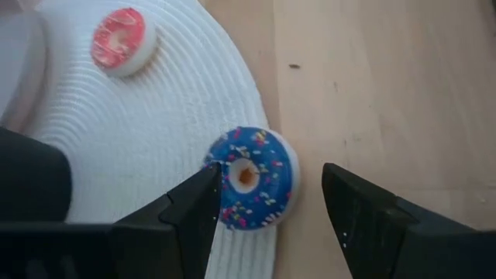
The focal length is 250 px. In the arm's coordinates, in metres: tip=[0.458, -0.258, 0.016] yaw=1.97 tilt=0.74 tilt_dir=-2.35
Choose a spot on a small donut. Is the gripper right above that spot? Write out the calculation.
Small donut: at (256, 156)
Where the gripper would land: (271, 181)
Error right in the image: about -0.007 m
Error up in the image: about 0.012 m
Image right, in the arm's axes = (cos(yaw), sin(yaw)) = (cos(1.97), sin(1.97)) = (-0.389, 0.921)
Image up, in the arm's axes = (-sin(yaw), cos(yaw)) = (-0.921, -0.389)
Move = error right * image right + error up * image up = -0.007 * (-0.389, 0.921) + 0.012 * (-0.921, -0.389) = (-0.008, -0.011) m
Target = tip + move = (0.458, -0.258) + (-0.008, -0.011) = (0.450, -0.269) m
Length of the move = sqrt((-0.008)^2 + (-0.011)^2) = 0.014 m
Lined up (within 0.02 m)? 0.014 < 0.02, so yes
